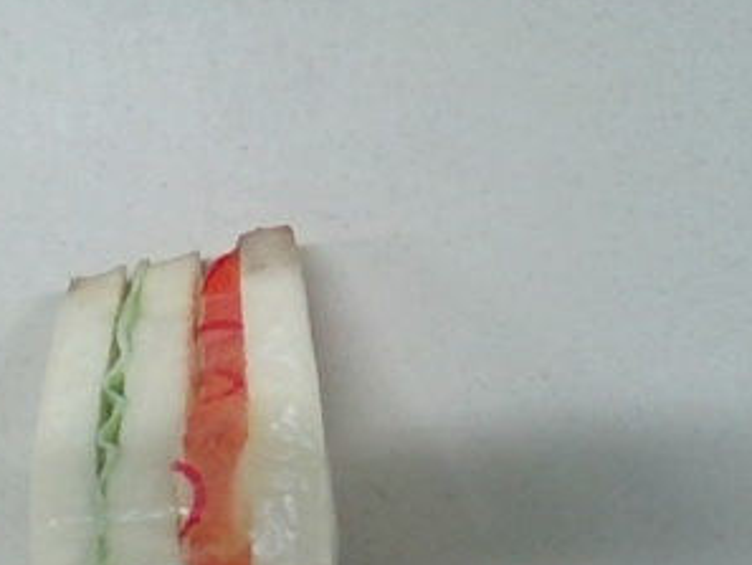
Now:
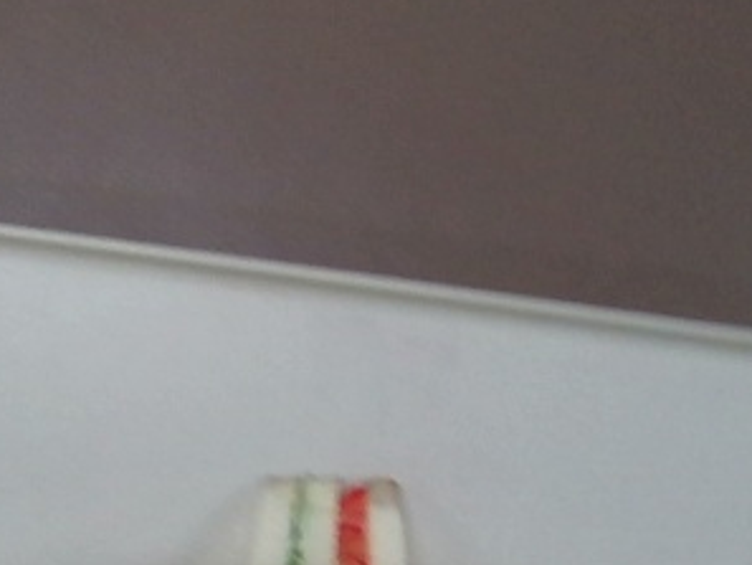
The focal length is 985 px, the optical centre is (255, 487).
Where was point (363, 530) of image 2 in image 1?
[235, 324]
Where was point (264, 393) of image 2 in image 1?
[14, 136]
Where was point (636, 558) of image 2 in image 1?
[715, 245]
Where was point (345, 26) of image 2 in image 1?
out of view
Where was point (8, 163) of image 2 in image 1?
out of view
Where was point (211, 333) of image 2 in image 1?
out of view
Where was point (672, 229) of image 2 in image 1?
out of view
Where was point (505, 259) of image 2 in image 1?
out of view
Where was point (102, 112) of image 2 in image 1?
out of view
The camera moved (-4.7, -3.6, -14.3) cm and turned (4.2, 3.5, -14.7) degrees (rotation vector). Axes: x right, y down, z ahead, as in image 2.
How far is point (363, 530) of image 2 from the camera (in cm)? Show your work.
Match in image 1: (235, 324)
Lens distortion: small
With the camera's turn undone = (235, 324) rotated by (-4.2, -3.5, 14.7) degrees = (208, 389)
Parallax in x = 208 − 363 = -155 px
Pixels from centre = 208 − 255 = -47 px
Depth = (focal length × move right − pixels from centre × move ahead) / parallax = (985 × (-4.7) − (-47) × (-14.3)) / (-155) = (-4629.5 − 672.1) / (-155) = -5301.6 / (-155) = 34.2 cm
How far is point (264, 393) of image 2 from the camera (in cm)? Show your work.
Match in image 1: (14, 136)
Lens distortion: small
With the camera's turn undone = (14, 136) rotated by (-4.2, -3.5, 14.7) degrees = (44, 154)
Parallax in y = 154 − 393 = -239 px
Pixels from centre = 154 − 487 = -333 px
Depth = (focal length × move down − pixels from centre × move ahead) / parallax = (985 × (-3.6) − (-333) × (-14.3)) / (-239) = (-3546 − 4761.9) / (-239) = -8307.9 / (-239) = 34.8 cm
